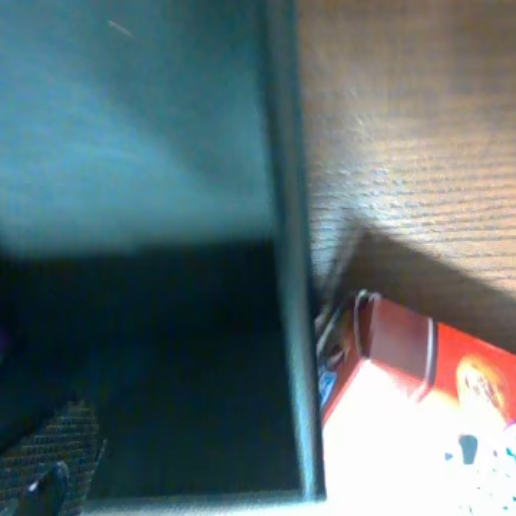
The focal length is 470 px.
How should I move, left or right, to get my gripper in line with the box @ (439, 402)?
Right.
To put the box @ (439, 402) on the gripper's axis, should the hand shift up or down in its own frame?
Down.
